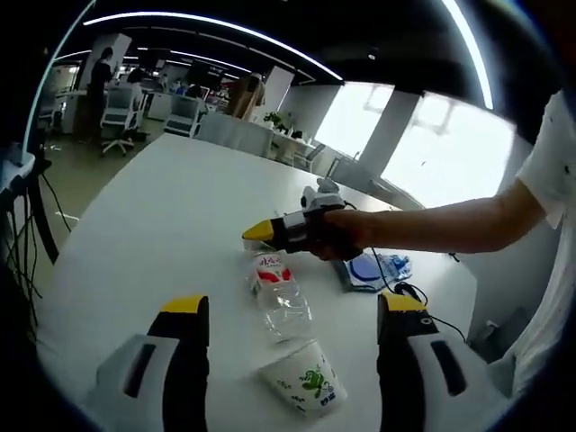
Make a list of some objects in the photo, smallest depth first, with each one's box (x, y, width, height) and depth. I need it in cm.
clear plastic bottle: [248, 250, 63, 92], 21.5 cm
blue plastic package: [344, 252, 67, 40], 41.6 cm
office chair: [194, 112, 44, 35], 92.1 cm
office chair: [230, 119, 44, 39], 104.4 cm
office chair: [164, 95, 36, 43], 200.9 cm
office chair: [327, 157, 45, 37], 234.1 cm
office chair: [373, 178, 53, 33], 245.0 cm
office chair: [292, 143, 34, 30], 305.9 cm
green potted plant: [264, 112, 20, 17], 334.1 cm

